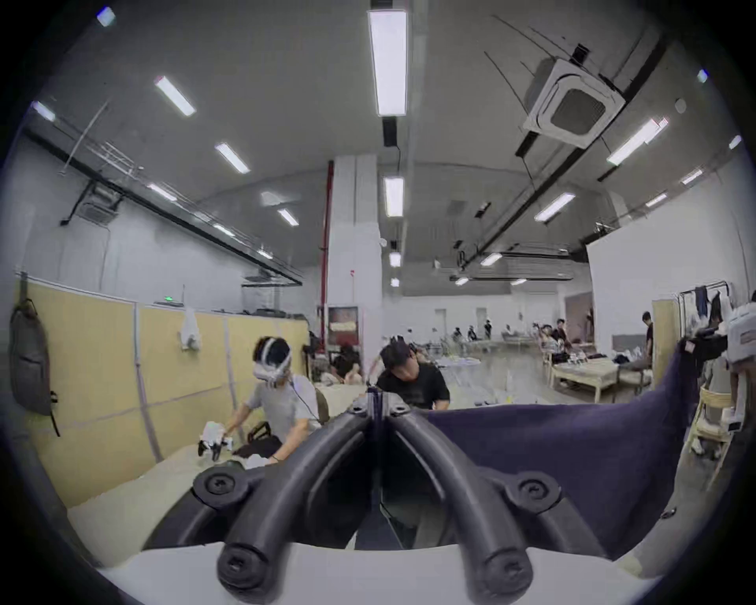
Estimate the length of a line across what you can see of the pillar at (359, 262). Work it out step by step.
True span ≈ 106.0 cm
Edge pixels: (328, 261), (382, 263)
Span in pixels = √((382 − 328)² + (263 − 261)²) = 54 px
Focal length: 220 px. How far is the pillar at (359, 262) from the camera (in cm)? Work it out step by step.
Distance from the camera = focal length × true span / span in pixels = 220 × 106.0 / 54 = 431.9 cm
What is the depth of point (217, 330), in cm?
167.1
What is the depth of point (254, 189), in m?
5.36
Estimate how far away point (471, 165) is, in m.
4.71
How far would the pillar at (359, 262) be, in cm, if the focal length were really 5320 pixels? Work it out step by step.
Distance from the camera = focal length × true span / span in pixels = 5320 × 106.0 / 54 = 10443.0 cm
